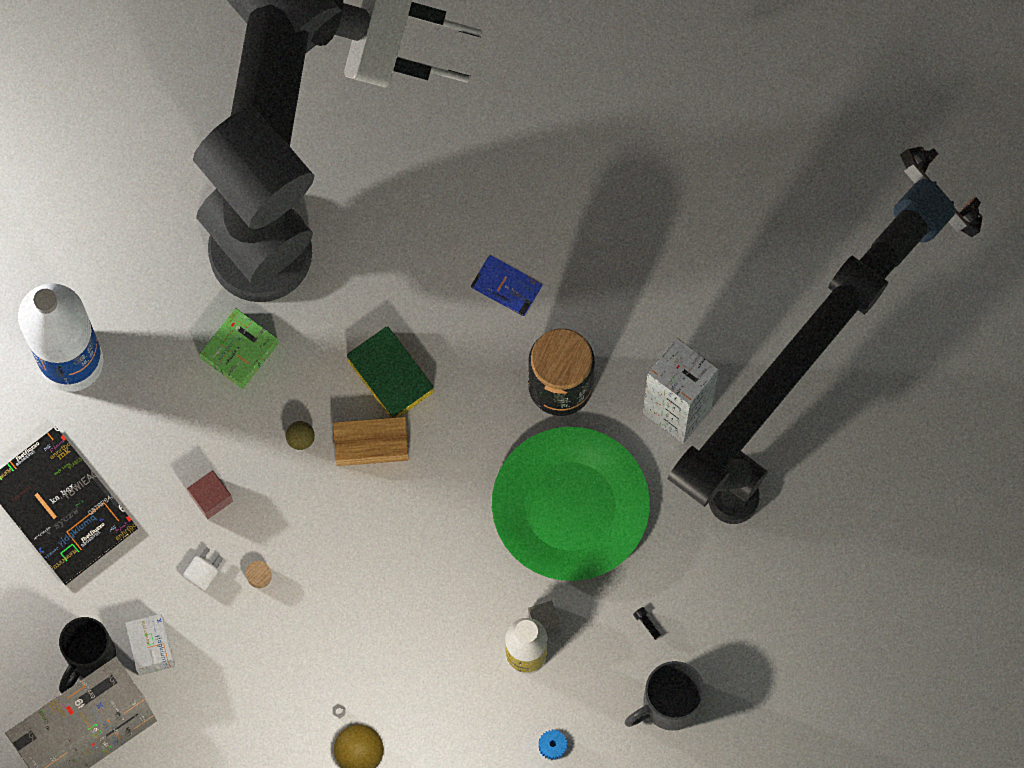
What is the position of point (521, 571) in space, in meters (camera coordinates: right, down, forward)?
(0.013, 0.254, 5.306)

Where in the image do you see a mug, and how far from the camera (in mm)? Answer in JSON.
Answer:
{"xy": [671, 697], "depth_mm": 5258}

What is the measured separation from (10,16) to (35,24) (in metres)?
0.037

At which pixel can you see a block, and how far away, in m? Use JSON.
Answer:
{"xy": [210, 494], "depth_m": 5.290}

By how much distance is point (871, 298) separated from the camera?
488.3 cm

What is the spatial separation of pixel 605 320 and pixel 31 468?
811 millimetres

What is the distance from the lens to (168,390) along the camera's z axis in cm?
537.1

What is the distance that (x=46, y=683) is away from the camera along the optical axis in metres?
5.269

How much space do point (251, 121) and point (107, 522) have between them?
62.6 centimetres

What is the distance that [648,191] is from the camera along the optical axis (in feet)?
17.848

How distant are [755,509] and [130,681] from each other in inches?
34.72

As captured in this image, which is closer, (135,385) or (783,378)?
(783,378)

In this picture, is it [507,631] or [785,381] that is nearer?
[785,381]

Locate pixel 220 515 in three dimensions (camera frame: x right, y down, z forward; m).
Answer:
(-0.396, 0.179, 5.327)

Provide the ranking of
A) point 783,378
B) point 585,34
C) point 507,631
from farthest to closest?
1. point 585,34
2. point 507,631
3. point 783,378

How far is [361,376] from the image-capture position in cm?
535.1

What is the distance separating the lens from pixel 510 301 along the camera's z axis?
17.717 feet

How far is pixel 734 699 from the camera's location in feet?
17.261

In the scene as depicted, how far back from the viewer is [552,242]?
17.789ft
